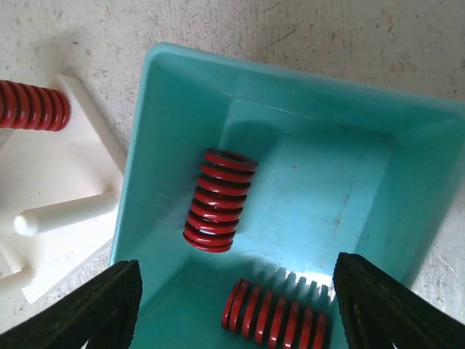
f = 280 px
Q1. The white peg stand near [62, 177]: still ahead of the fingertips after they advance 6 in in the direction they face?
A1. no

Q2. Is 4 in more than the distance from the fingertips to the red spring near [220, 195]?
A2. yes

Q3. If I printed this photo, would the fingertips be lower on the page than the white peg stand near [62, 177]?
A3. yes

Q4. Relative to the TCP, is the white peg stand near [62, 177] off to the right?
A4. no

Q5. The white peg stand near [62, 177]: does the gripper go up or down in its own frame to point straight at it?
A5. down

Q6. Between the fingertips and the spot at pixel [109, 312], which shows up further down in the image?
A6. the spot at pixel [109, 312]

